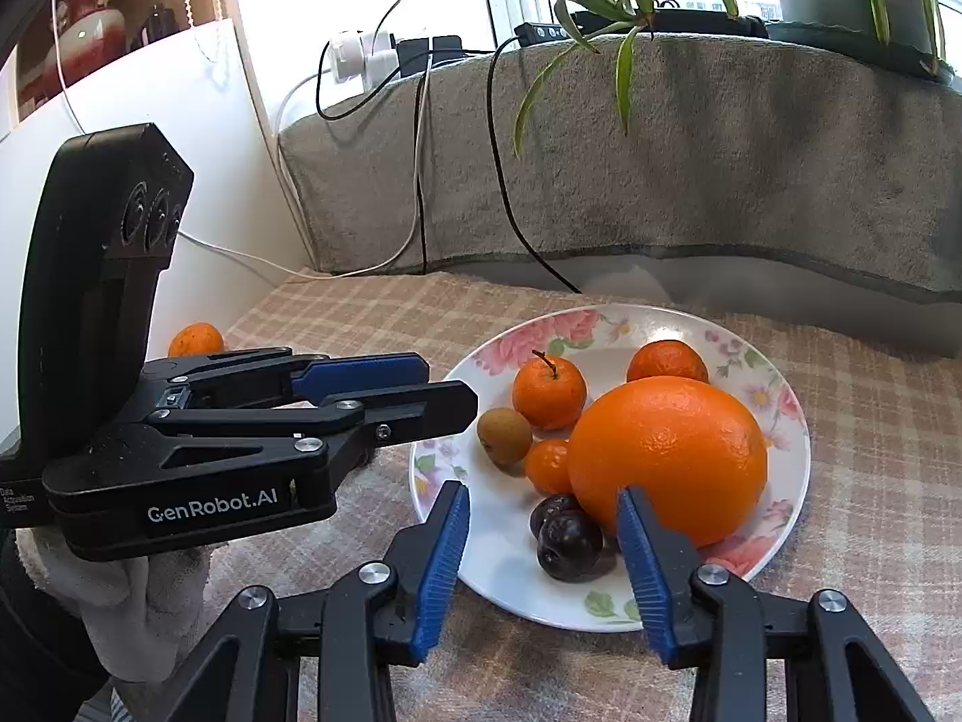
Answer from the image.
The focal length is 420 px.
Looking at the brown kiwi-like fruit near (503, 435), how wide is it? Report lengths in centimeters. about 2.4 cm
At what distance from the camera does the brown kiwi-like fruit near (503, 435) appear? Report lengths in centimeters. about 19.0 cm
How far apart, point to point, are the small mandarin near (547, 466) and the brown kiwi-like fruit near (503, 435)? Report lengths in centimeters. about 2.6 cm
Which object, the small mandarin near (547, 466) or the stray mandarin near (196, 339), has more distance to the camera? the stray mandarin
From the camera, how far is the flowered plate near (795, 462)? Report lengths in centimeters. about 14.6 cm
